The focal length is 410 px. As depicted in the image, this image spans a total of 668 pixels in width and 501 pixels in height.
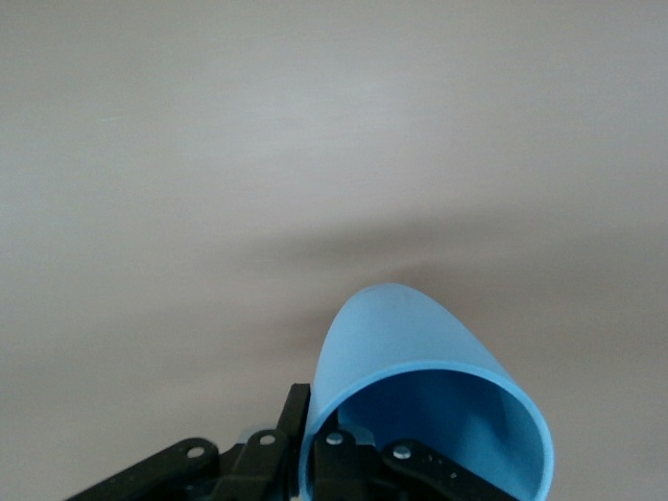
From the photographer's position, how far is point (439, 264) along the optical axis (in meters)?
0.36

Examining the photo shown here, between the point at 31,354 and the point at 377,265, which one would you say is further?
the point at 31,354

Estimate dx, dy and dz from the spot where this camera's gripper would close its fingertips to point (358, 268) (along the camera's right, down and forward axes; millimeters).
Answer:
(29, -50, 195)

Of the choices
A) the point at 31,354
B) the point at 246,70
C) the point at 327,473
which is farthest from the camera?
the point at 31,354

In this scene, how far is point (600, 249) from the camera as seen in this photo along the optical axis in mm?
351

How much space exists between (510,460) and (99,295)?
1.184 feet

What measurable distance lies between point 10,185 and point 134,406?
23.0 centimetres

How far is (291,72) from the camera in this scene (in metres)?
0.32

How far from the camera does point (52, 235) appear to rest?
35.7 centimetres

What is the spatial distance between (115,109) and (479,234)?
1.065 ft

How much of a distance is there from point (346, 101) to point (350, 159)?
0.150 feet

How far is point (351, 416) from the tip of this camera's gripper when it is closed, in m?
0.04

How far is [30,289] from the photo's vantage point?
36.8 cm

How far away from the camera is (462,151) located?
13.20 inches

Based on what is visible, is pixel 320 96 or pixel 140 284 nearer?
pixel 320 96

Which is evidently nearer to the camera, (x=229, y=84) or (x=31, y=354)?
(x=229, y=84)

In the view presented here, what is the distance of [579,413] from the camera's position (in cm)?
38.8

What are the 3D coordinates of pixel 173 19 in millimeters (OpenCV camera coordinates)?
(-129, -186, 316)

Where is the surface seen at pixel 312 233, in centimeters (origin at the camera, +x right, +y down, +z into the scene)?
(-2.1, -1.9, 35.3)

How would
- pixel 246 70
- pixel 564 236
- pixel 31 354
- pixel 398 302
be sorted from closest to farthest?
1. pixel 398 302
2. pixel 246 70
3. pixel 564 236
4. pixel 31 354

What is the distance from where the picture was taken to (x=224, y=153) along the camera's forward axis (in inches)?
13.35

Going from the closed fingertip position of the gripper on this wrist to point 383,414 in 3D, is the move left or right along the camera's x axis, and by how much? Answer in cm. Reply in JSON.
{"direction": "right", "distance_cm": 3.5}

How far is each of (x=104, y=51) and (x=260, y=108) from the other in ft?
0.43

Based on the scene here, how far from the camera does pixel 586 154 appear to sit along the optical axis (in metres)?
0.33

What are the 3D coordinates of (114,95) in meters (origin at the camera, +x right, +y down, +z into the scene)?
(-0.183, -0.131, 0.330)

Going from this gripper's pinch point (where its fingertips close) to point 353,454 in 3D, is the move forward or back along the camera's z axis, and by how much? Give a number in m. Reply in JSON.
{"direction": "back", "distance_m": 0.054}

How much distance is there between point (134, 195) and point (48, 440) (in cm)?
27.1
